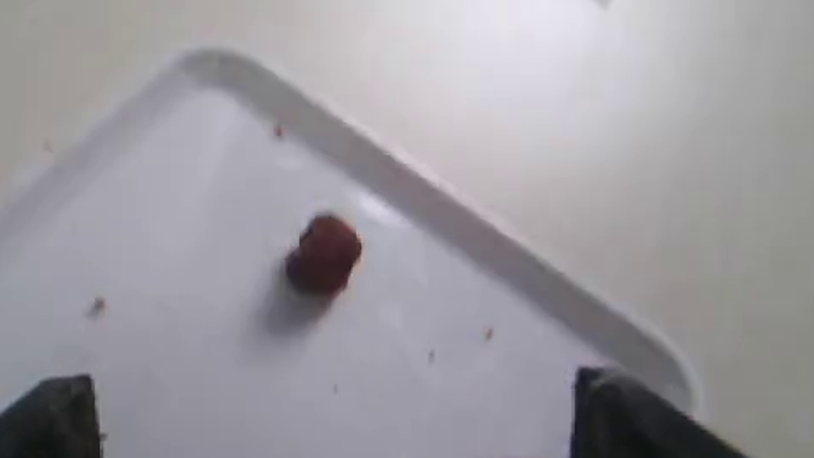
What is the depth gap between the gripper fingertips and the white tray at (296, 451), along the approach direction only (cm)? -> 13.5 centimeters
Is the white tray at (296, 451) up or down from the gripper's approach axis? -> Down
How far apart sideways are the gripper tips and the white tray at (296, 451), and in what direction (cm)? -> Left: 1.1 centimeters
